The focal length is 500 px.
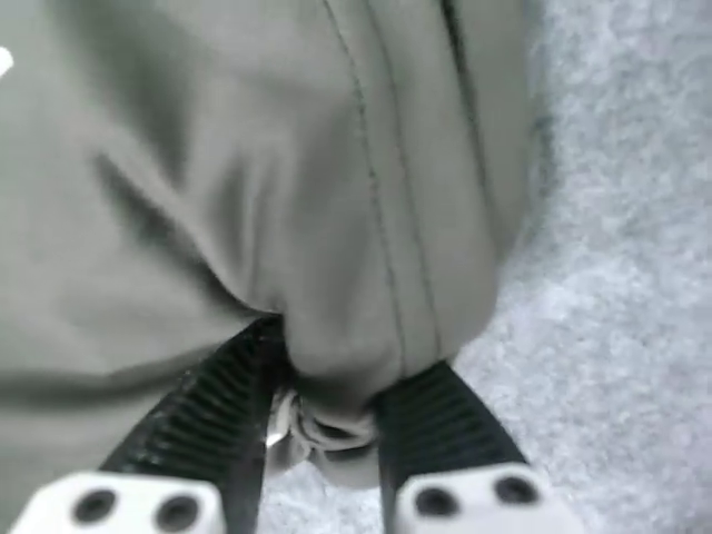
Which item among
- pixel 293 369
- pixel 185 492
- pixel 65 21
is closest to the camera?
pixel 185 492

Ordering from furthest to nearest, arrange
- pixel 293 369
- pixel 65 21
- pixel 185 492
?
pixel 293 369
pixel 65 21
pixel 185 492

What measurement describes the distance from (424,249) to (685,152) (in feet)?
0.179

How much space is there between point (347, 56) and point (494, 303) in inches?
2.35

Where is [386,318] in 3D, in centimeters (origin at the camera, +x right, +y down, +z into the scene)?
(0.8, 1.2, 10.6)

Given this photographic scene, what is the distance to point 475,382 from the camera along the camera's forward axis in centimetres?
12.8

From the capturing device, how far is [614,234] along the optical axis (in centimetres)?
10.8

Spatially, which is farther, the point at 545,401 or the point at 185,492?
the point at 545,401

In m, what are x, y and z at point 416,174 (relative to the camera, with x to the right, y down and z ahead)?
(0.013, -0.017, 0.097)

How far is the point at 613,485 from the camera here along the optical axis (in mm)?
143

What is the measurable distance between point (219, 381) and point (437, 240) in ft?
0.169

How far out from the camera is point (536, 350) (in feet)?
0.399

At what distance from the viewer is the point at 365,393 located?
0.358 ft

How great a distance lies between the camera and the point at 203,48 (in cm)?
9.4

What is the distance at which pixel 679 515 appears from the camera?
0.486 ft

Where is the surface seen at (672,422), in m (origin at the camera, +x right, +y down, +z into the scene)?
(0.083, 0.042, 0.130)

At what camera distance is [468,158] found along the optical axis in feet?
0.315

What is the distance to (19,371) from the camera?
0.140 m

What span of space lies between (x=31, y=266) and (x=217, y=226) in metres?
0.053

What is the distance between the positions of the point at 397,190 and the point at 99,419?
10.9 cm

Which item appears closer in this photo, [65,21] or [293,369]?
[65,21]

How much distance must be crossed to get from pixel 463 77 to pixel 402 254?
35mm
